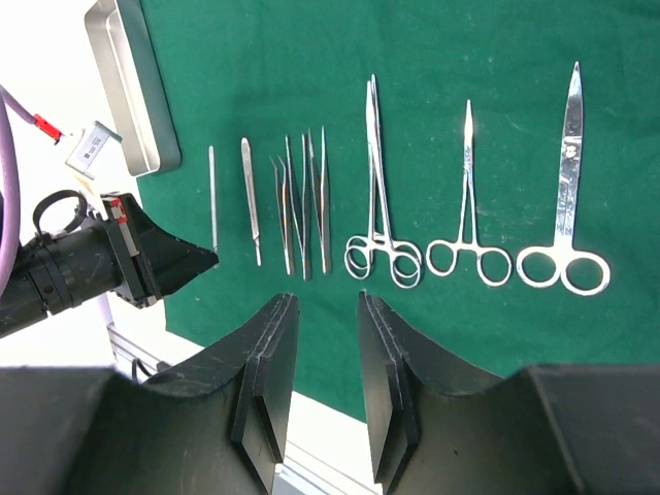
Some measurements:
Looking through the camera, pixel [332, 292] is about 390 mm away.
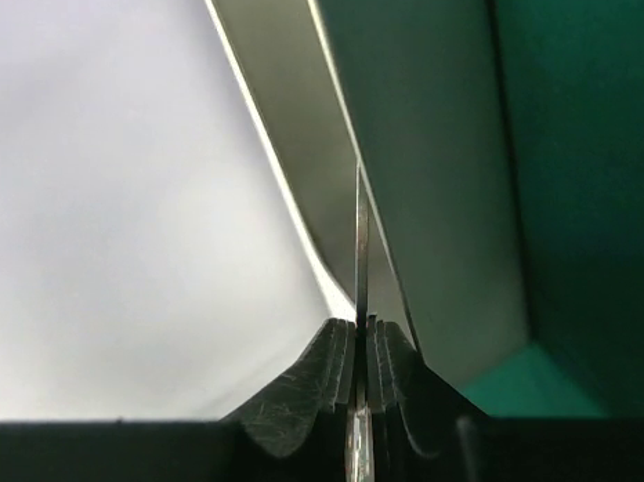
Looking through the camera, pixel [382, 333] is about 124 mm away.
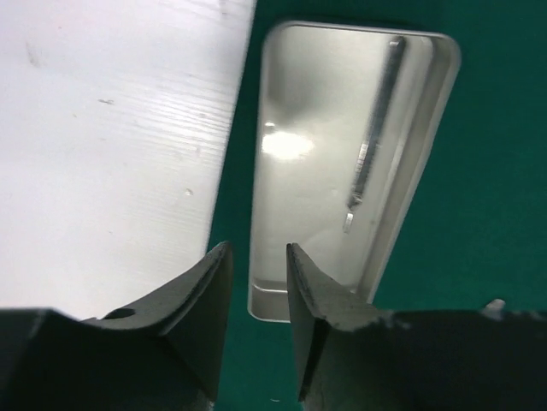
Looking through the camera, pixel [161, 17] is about 168 mm away.
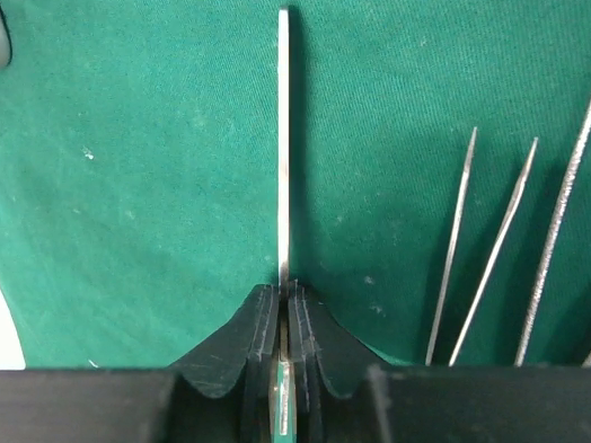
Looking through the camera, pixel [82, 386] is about 31 mm away.
